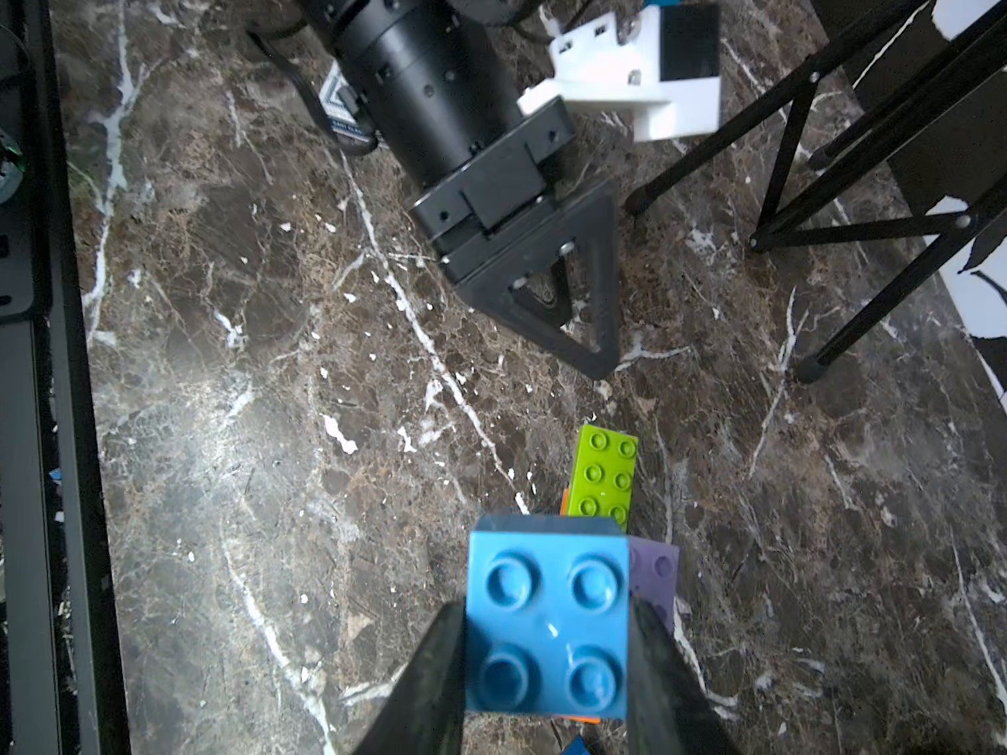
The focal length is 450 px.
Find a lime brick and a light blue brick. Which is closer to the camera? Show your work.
Lime brick: at (599, 494), depth ~ 22.8 cm
Light blue brick: at (546, 645), depth ~ 8.5 cm
Compare the depths: 8.5 < 22.8
Closer to the camera: light blue brick
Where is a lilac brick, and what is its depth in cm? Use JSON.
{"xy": [653, 558], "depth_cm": 17.3}
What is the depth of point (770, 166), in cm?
43.9
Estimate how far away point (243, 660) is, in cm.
27.0
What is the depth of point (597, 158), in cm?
40.2
